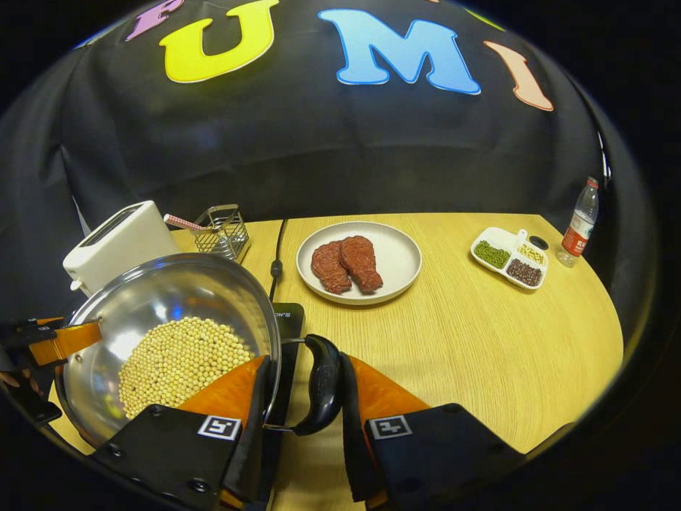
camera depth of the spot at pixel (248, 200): 0.582 meters
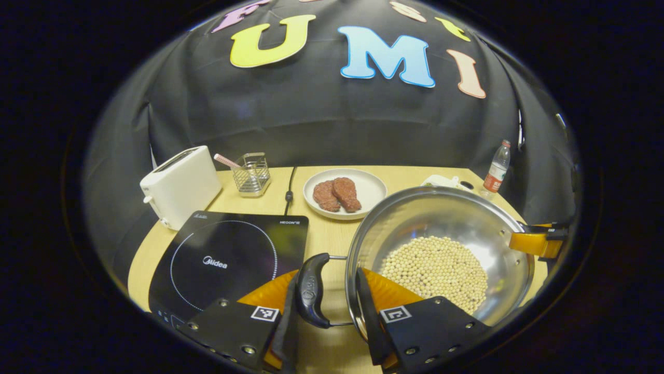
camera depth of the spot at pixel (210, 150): 0.560 meters
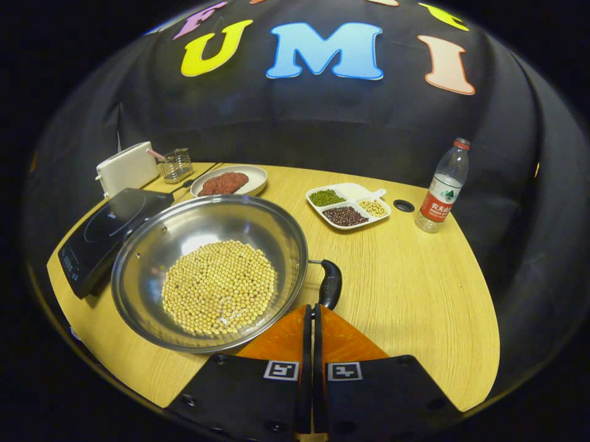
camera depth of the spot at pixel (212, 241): 0.324 meters
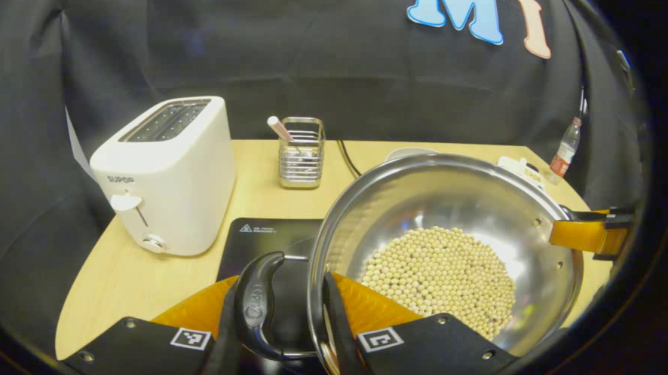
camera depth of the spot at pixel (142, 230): 0.215 meters
